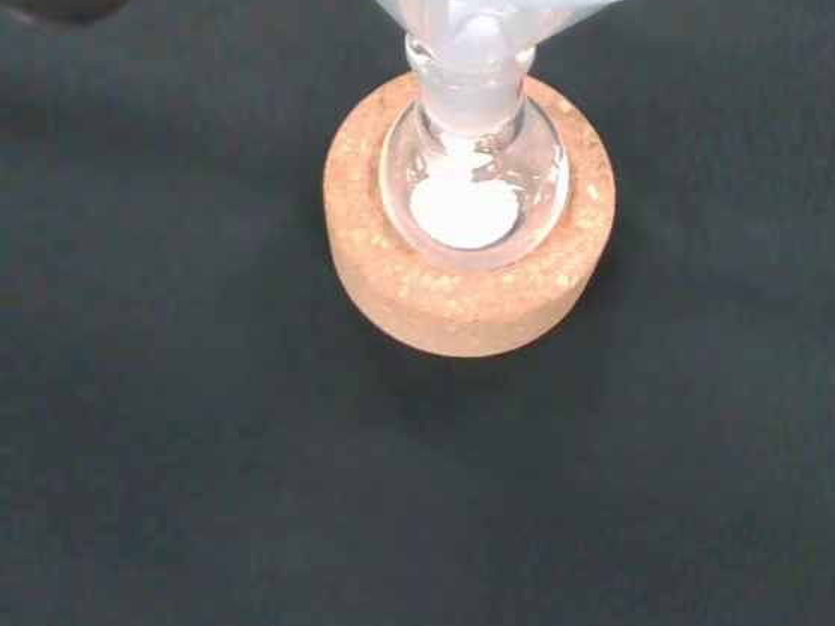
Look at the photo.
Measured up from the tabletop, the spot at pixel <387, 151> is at 34 mm.
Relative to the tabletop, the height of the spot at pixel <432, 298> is 28 mm.
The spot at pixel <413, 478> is 0 mm above the tabletop.
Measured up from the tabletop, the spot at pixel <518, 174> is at 38 mm.
